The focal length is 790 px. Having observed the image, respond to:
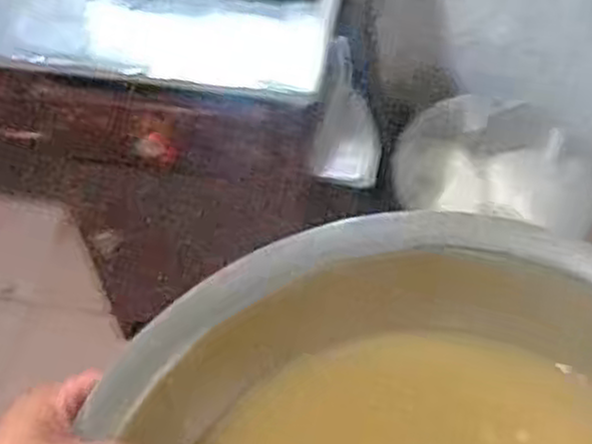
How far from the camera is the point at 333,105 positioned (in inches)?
42.61

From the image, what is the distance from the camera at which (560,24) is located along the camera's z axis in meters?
1.44

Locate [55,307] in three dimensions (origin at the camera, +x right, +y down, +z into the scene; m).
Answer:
(-0.509, 0.177, 1.753)

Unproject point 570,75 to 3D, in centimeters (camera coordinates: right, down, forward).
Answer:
(54.8, -29.1, 151.4)

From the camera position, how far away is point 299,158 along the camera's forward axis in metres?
1.09

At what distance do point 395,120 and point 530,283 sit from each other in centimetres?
89.8

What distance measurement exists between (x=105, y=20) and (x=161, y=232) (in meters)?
0.31

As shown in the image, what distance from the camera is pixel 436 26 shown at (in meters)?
1.45

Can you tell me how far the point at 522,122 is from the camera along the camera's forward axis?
1498 mm

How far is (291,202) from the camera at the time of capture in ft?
3.62

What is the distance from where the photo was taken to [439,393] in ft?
1.90

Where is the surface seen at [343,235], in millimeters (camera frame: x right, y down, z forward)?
(34, 9, 565)

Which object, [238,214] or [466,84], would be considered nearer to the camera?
[238,214]

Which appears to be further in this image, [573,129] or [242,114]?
[573,129]

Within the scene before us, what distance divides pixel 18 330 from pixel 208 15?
0.97 m

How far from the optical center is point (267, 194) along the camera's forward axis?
1.09 meters

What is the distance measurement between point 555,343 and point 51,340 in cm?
136.1

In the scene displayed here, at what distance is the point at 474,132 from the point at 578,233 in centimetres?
27.4

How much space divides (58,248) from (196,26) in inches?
33.96

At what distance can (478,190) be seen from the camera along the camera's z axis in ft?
4.98

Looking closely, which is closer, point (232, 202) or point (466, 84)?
point (232, 202)
